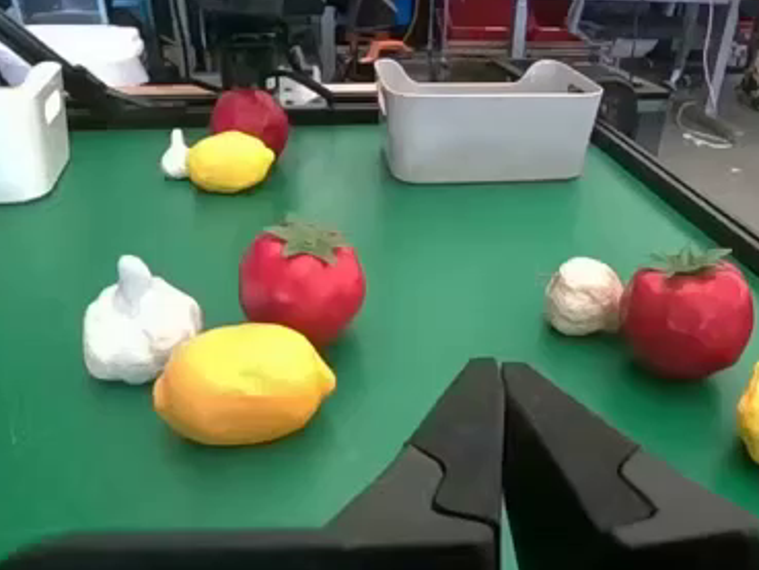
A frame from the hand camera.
Operator: Sliding the garlic bulb at pixel x=585, y=291 straight sideways out of the frame, which way is the longer trip, right or left?
Robot: left
Operator: With y measured downward from the top of the image, whose center has the higher y number, the yellow fruit at pixel x=245, y=383 or the garlic bulb at pixel x=585, y=291?
Robot: the yellow fruit
Operator: After flipping this image so top swaps with bottom, is the yellow fruit at pixel x=245, y=383 on the left or right?
Robot: left
Operator: After a horizontal flip of the image, would the yellow fruit at pixel x=245, y=383 sit on the left side of the garlic bulb at pixel x=585, y=291?
Robot: no
Operator: Suppose the picture is drawn on a screen starting at its top row. Which shows up first, the yellow fruit at pixel x=245, y=383 or the garlic bulb at pixel x=585, y=291?
Robot: the garlic bulb
